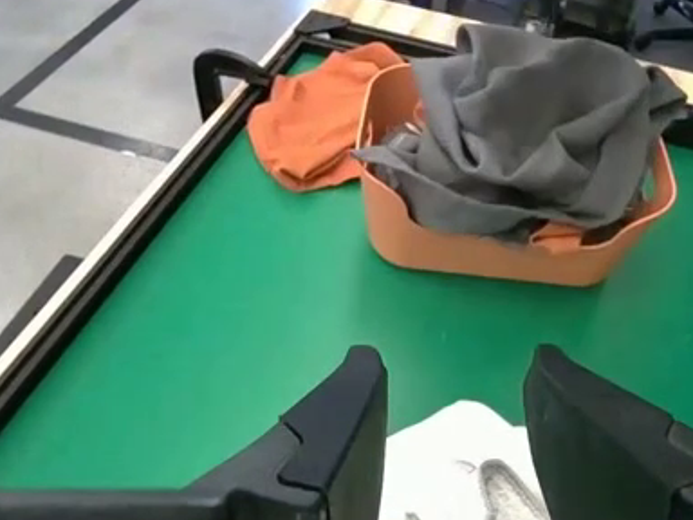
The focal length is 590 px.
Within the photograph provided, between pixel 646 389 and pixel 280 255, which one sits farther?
pixel 280 255

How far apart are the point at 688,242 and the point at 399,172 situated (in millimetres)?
361

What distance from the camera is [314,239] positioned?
0.612 meters

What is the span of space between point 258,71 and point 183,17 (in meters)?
2.076

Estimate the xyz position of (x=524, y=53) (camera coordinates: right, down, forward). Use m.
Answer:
(0.164, -0.190, 0.528)

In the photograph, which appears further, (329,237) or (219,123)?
(219,123)

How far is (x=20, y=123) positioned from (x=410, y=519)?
217.6 centimetres

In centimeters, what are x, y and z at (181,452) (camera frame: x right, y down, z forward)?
(-12.6, 14.8, 45.8)

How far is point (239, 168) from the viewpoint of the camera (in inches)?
27.08

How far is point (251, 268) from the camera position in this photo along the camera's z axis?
584 mm

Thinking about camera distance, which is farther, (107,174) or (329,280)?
(107,174)

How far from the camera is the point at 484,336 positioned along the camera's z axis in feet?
1.739

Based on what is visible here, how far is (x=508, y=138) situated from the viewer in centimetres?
49.3

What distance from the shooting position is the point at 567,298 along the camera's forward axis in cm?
56.1

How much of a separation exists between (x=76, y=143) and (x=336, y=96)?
5.055 feet

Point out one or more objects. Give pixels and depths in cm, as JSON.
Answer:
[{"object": "orange basket", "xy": [511, 253], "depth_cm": 51.9}, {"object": "rust-orange towel", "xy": [322, 107], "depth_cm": 72.9}]

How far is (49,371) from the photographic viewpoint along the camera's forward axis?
1.663 ft

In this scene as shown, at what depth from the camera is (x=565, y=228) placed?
1.604 feet
